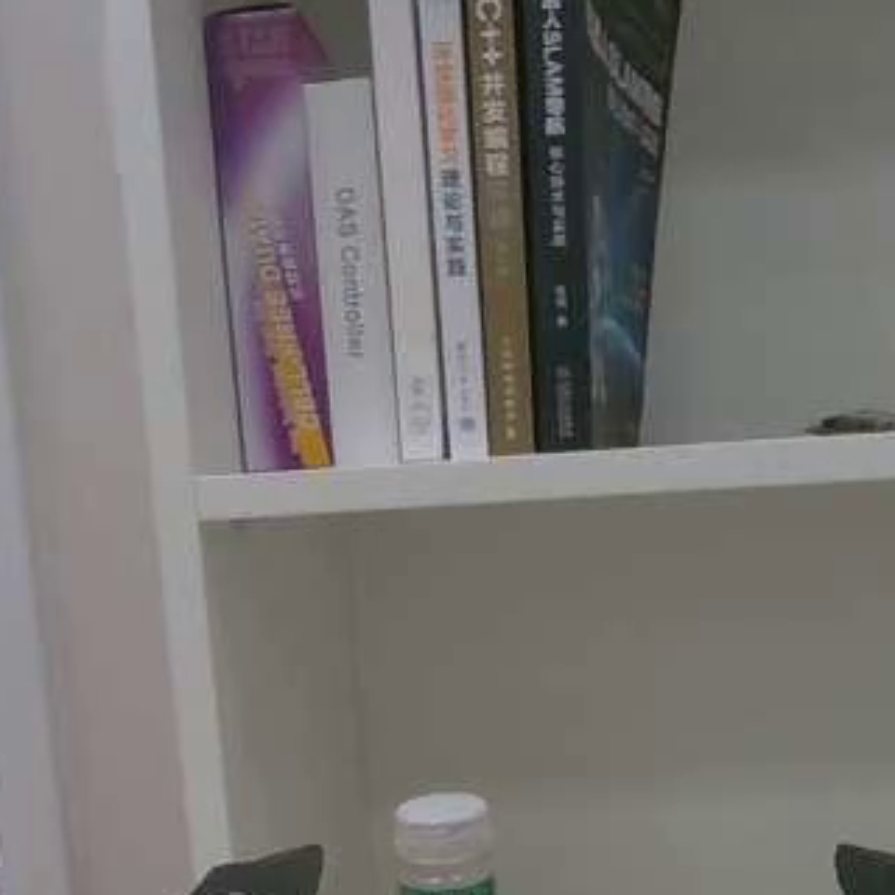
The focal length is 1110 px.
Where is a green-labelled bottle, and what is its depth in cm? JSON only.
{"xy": [443, 876], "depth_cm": 44.8}
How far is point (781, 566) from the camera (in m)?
0.669
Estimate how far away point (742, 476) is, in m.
0.430
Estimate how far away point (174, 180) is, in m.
0.446
